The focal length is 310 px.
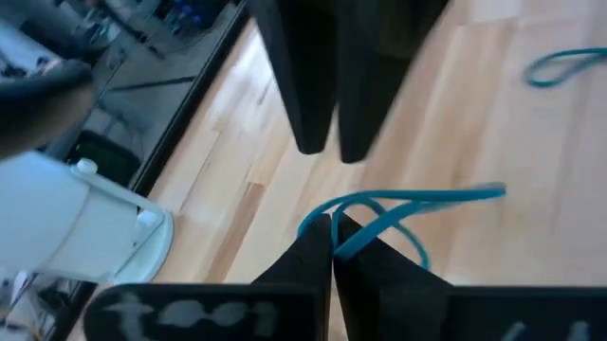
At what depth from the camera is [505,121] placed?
201mm

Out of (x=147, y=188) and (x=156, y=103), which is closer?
(x=147, y=188)

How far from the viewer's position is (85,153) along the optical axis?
232.5 centimetres

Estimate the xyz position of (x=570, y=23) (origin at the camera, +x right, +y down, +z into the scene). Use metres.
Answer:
(0.180, -0.102, 0.207)

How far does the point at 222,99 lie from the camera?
17.47 inches

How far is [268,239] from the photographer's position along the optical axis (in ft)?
0.891

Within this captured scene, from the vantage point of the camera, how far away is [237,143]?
370 mm

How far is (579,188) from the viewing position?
16.3cm

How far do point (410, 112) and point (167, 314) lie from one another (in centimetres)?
24.5

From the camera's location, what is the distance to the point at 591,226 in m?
0.153

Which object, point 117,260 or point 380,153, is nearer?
point 380,153

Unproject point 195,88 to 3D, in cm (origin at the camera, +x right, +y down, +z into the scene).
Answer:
(-17.0, -13.3, 47.6)

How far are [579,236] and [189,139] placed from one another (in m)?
0.432

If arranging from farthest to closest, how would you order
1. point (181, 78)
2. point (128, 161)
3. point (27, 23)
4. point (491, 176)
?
point (27, 23) → point (181, 78) → point (128, 161) → point (491, 176)

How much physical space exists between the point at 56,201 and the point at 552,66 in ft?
1.329

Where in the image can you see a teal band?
(417, 197)

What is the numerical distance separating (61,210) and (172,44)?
3.672 m

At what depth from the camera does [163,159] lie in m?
0.450
